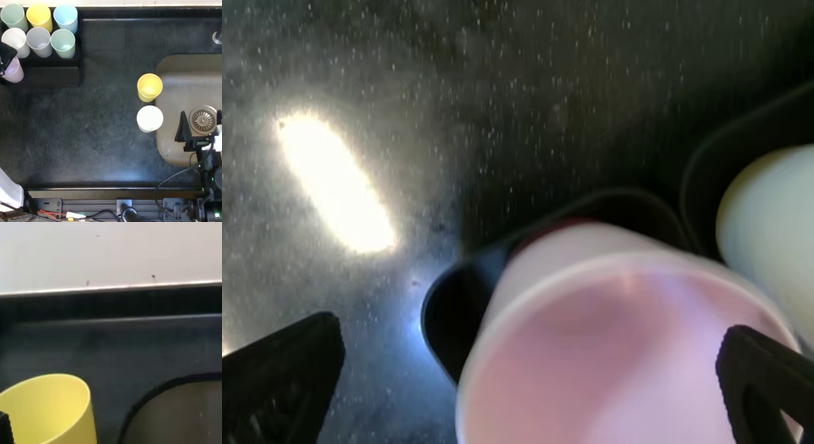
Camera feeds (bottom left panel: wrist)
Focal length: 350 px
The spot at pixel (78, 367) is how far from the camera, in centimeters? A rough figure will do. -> The camera is 44 cm from the spot at pixel (78, 367).
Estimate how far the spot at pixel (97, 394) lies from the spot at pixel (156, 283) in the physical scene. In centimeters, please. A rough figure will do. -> They're about 19 cm apart.
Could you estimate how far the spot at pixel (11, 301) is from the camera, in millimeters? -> Around 559 mm.
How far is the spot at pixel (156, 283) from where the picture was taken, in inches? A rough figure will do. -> About 19 in.
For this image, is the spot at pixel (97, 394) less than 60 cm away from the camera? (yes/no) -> yes
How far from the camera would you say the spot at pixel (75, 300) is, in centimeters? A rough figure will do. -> 53 cm or so.
